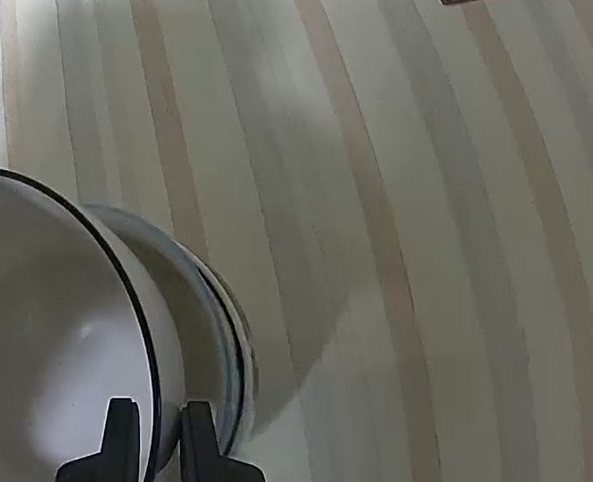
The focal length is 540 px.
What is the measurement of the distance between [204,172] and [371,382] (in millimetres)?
118

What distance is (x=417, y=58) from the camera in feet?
0.791

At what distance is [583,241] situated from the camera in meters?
0.220

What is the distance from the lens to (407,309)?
0.223m

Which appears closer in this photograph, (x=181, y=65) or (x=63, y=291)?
(x=63, y=291)

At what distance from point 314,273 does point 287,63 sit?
99 mm

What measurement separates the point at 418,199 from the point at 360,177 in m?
0.027

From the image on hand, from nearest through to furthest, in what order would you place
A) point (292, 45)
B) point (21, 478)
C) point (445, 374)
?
point (21, 478) → point (445, 374) → point (292, 45)

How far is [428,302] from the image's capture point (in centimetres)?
22.3

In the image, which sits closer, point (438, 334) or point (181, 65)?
point (438, 334)

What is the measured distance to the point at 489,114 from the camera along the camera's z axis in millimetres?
233

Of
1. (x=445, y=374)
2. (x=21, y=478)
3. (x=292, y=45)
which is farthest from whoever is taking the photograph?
(x=292, y=45)

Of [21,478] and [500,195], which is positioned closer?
[21,478]

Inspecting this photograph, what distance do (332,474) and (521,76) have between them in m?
0.198

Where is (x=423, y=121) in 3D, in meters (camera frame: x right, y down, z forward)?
(0.059, -0.053, 0.236)

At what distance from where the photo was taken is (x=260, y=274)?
0.231m

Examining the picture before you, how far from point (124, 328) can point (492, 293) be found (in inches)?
5.95

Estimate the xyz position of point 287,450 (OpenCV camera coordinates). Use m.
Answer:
(-0.001, 0.088, 0.218)

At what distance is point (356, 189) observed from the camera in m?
0.234

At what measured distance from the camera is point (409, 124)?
0.774ft

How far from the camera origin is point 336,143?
238 mm

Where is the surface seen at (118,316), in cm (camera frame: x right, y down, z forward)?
(-5.4, 2.3, 15.8)

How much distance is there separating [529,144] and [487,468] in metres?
0.141
